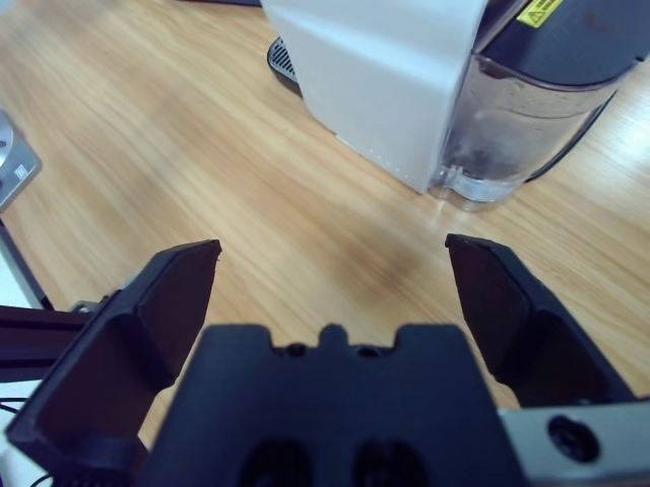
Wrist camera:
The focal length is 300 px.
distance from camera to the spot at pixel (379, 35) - 18.8 cm
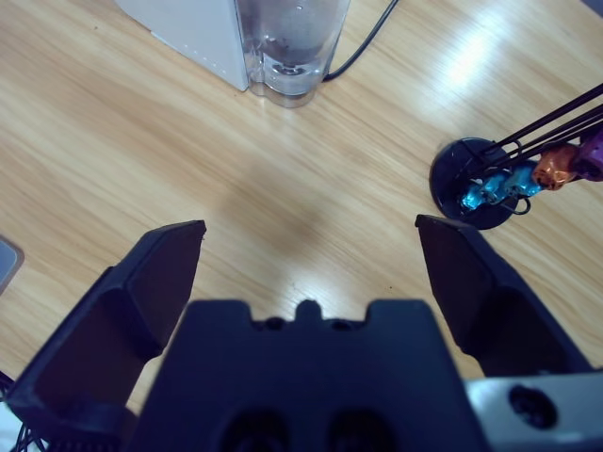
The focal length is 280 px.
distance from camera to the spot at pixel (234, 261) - 29.8 cm
